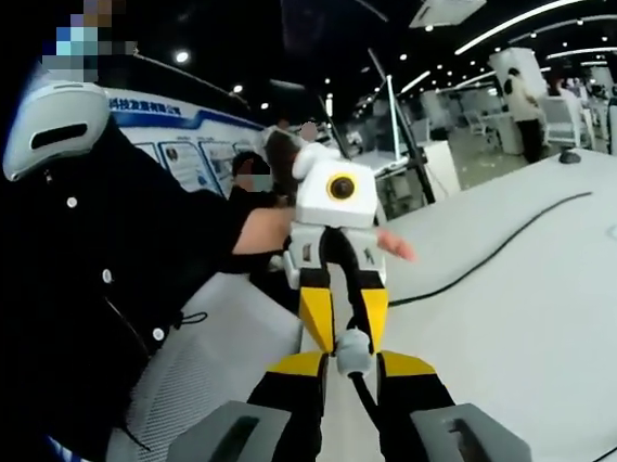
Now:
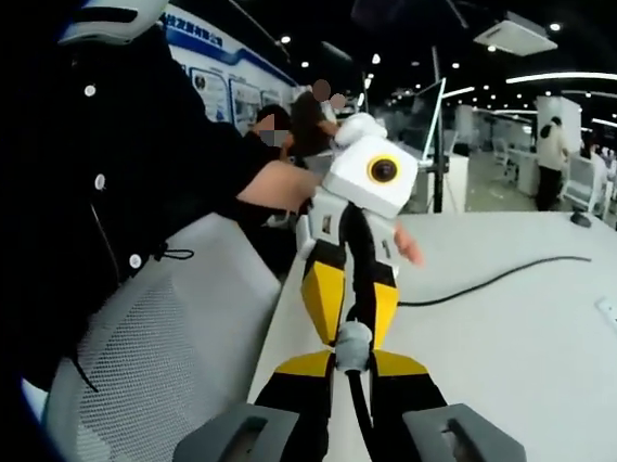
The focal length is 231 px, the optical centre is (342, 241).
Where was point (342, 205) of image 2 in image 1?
[319, 231]
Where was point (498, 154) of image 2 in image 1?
[474, 126]
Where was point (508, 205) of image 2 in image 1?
[500, 170]
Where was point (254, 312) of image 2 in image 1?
[282, 352]
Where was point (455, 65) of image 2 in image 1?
[403, 57]
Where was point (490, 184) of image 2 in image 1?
[477, 157]
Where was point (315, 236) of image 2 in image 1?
[298, 267]
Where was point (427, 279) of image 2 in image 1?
[435, 270]
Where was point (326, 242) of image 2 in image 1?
[309, 268]
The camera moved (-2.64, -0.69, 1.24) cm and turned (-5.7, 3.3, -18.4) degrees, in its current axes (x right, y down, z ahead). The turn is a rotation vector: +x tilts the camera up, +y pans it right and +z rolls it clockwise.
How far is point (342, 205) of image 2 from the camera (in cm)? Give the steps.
Same point in image 1: (319, 231)
Lens distortion: small
Without the rotation = (319, 231) rotated by (5.7, -3.3, 18.4) degrees = (313, 199)
Shift in x = 313 − 342 = -29 px
Pixels from centre = 313 − 342 = -29 px
Depth = (focal length × move right − pixels from centre × move ahead) / shift = (231 × (-2.64) − (-29) × 1.24) / (-29) = (-609.84 − (-35.96)) / (-29) = -573.88 / (-29) = 19.8 cm
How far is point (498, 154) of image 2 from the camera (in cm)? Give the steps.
Same point in image 1: (474, 126)
Lens distortion: too large to triangulate
Estimated depth ≈ 353.4 cm
